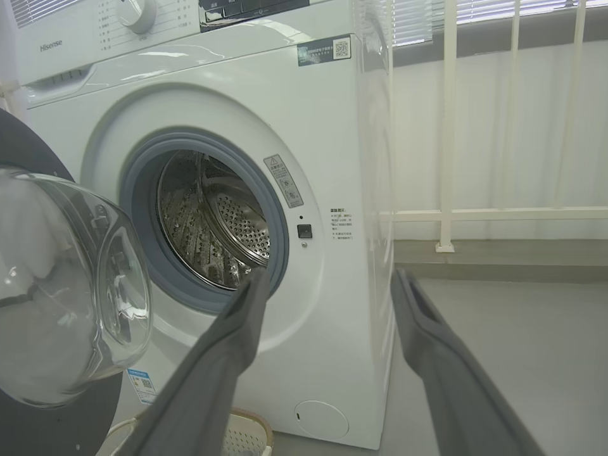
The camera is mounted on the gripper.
Prompt: what's the real distance the surface at <127, 292> to the white railing at <447, 126>
Measure in cm.
Response: 104.1

Prompt: In terms of distance from the camera, does the surface at <27, 166> exceed the white railing at <447, 126>? (yes/no)
Response: no

Prompt: How far apart are the surface at <447, 85> and the surface at <27, 166> in real space, point to point? Measure in cm.
Response: 108.1

Prompt: Between the surface at <408, 144> and the surface at <127, 292>, which is further from where the shot was taken?
Response: surface at <408, 144>

Prompt: I need to know which of the surface at <288, 292> and the surface at <447, 85> is farther from the camera.
Response: surface at <447, 85>

